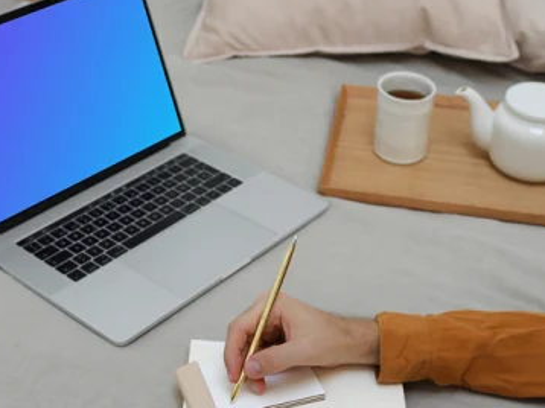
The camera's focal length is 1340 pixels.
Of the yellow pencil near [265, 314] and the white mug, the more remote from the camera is the white mug.
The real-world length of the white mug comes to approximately 11 cm.
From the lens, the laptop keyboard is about 153 cm away.
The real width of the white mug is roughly 7 cm.
